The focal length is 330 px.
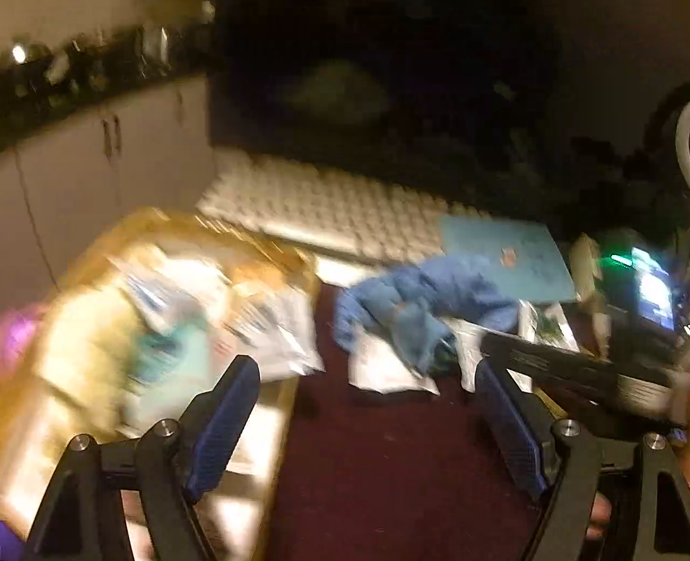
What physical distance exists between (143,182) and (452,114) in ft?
3.48

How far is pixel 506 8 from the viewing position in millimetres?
213

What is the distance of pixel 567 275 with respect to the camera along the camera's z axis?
0.967 feet

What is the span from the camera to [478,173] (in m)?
0.33

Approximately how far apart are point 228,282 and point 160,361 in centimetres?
12.0

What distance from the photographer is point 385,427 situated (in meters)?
0.20

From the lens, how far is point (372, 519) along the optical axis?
148 millimetres

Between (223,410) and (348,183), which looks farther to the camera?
(348,183)

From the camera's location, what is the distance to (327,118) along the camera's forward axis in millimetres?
323

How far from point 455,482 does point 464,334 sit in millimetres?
115

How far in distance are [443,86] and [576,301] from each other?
258 millimetres

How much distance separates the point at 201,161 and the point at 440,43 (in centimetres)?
128.4

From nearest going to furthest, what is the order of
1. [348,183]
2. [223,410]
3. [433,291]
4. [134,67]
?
[223,410] < [433,291] < [348,183] < [134,67]

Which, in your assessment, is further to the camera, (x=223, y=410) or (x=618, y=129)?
(x=618, y=129)

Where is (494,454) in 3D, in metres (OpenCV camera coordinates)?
(0.098, 0.118, 0.185)

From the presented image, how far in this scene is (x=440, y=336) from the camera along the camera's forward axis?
212 millimetres

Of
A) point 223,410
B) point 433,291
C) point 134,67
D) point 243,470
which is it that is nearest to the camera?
point 223,410

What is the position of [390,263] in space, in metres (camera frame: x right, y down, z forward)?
(0.039, -0.014, 0.289)

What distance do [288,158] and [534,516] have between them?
0.40 meters

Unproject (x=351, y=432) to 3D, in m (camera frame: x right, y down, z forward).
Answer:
(0.003, 0.093, 0.189)

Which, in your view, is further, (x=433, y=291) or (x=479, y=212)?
(x=479, y=212)

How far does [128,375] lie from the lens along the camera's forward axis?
0.14 meters

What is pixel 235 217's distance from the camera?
11.63 inches
